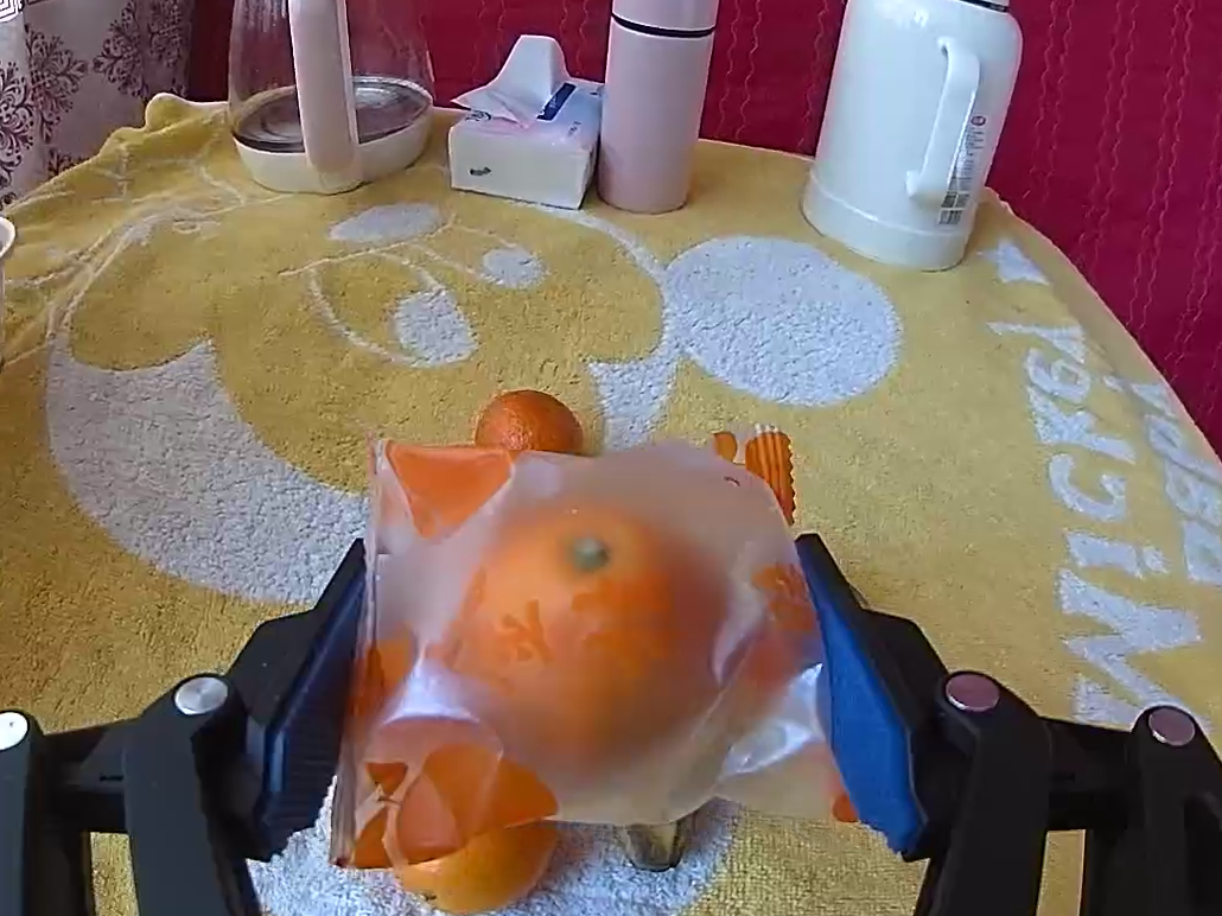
Width of the tissue pack please. Use metres. Just the number.
Answer: 0.093
Which sits in front relative to the camera, the tabletop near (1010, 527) or the pink flask?
Answer: tabletop
I'd like the distance from the camera to the bagged orange. Use metres. Just the number.
Answer: 0.088
